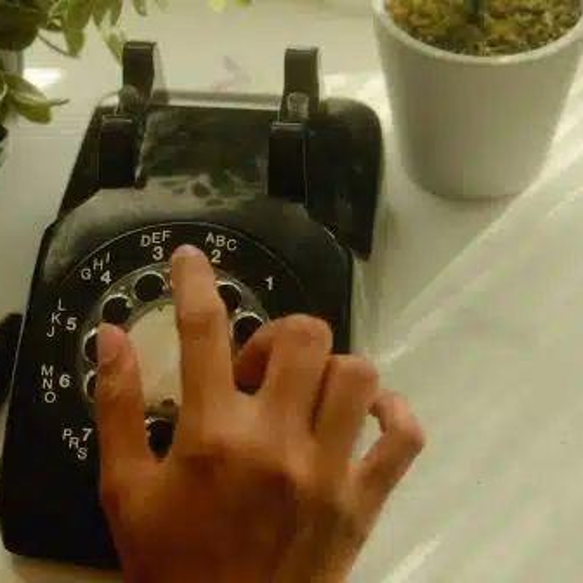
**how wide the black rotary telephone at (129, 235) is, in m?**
about 0.124 m

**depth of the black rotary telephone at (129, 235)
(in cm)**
about 90.0 cm

